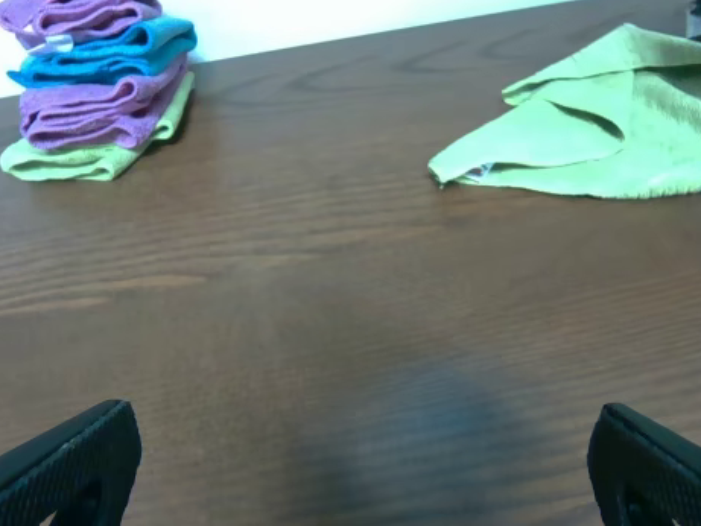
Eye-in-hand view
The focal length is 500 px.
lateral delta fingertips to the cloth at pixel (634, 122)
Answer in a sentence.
The sideways correction needed to align the end effector with the cloth at pixel (634, 122) is 21.5 cm to the right.

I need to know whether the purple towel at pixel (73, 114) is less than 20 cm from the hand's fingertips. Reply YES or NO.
NO

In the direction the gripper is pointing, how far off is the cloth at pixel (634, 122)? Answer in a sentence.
The forward offset of the cloth at pixel (634, 122) from the gripper's fingertips along the gripper's axis is 31.8 cm.

